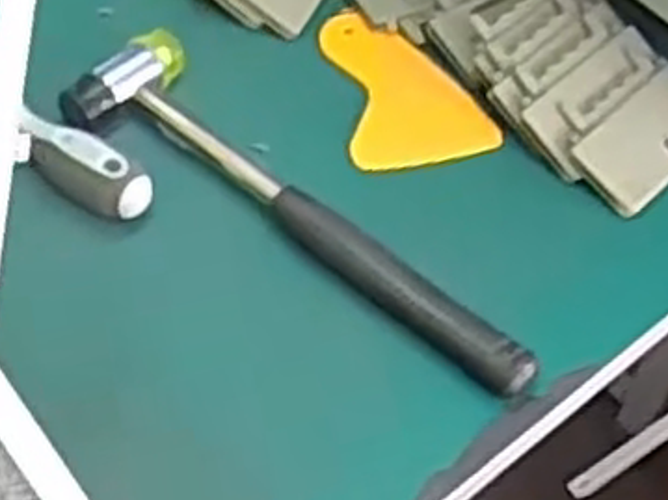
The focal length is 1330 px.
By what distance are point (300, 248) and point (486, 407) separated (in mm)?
105

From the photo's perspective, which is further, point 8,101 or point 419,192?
point 419,192

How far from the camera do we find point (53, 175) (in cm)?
56.6

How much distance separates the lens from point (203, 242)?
1.890 ft

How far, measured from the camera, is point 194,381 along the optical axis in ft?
1.892

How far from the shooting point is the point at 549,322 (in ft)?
1.920

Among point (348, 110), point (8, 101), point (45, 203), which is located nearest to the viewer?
point (8, 101)

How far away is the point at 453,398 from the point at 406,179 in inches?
4.42

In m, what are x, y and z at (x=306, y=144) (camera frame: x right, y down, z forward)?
(-0.013, -0.049, 0.614)

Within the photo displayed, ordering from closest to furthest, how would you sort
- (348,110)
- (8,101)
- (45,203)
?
(8,101)
(45,203)
(348,110)

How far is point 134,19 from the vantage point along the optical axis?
65.6 centimetres

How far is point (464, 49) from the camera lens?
0.630 metres

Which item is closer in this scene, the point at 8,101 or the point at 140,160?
the point at 8,101

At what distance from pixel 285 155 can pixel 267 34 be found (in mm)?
75

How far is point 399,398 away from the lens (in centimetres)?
55.9

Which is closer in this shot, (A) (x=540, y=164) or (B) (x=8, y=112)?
(B) (x=8, y=112)

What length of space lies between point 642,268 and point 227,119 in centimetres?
20.1

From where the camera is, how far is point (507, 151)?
0.615 metres

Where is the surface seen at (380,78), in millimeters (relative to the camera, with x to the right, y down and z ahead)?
(22, -82, 635)

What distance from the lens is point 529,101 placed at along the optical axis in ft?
1.999

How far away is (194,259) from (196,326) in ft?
0.095

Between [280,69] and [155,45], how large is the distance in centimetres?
6.2

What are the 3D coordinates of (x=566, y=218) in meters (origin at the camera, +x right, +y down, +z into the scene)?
(0.105, -0.014, 0.603)
